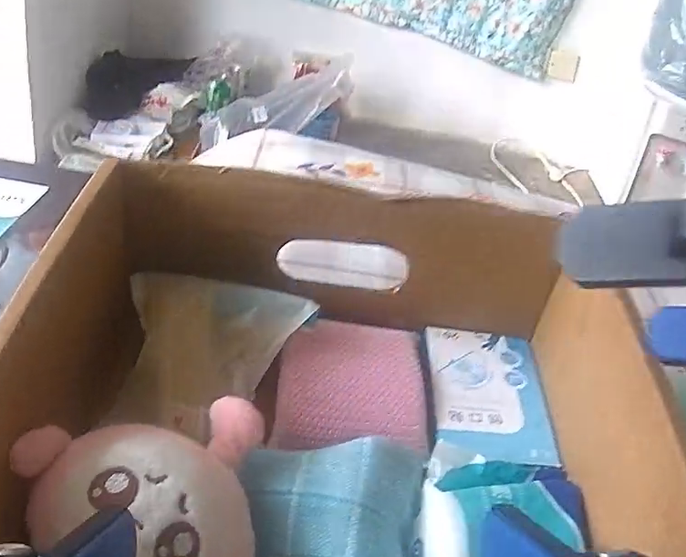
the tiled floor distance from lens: No tiled floor in this image
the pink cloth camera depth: 37.9 centimeters
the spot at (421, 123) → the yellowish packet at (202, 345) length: 173.5 centimeters
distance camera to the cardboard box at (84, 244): 33.6 centimeters
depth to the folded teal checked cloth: 27.8 centimeters
